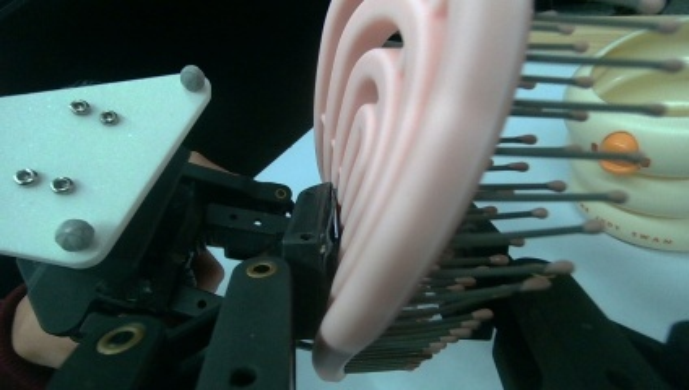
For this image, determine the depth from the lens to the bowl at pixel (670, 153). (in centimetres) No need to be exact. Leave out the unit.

15

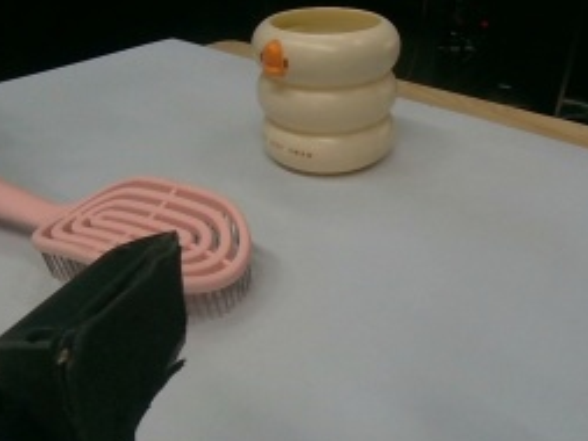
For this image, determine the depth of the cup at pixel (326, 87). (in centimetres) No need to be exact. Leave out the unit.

33

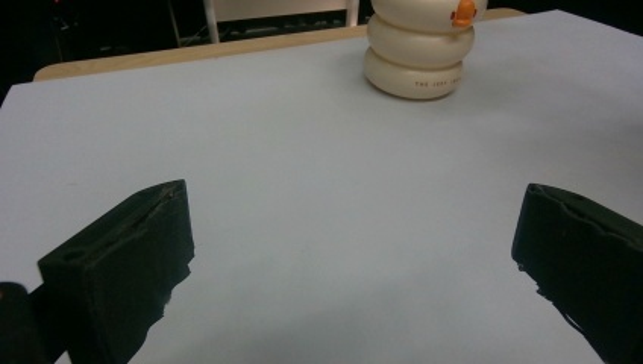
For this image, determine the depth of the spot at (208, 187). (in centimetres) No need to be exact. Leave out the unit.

23

